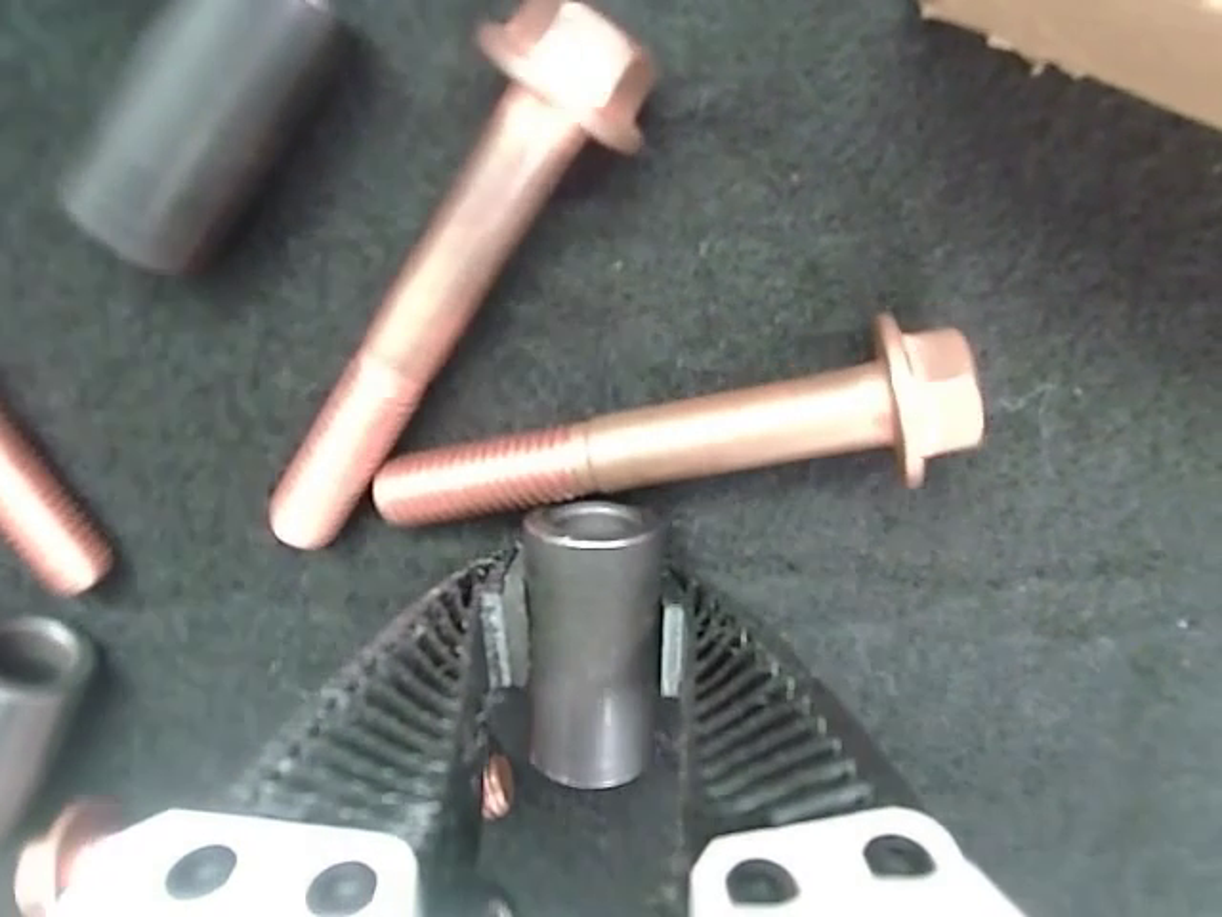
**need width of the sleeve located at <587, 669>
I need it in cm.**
1.6 cm, roughly.

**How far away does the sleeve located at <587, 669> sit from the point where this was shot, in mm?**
About 112 mm.

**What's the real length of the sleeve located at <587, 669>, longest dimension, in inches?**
About 1.5 in, I think.

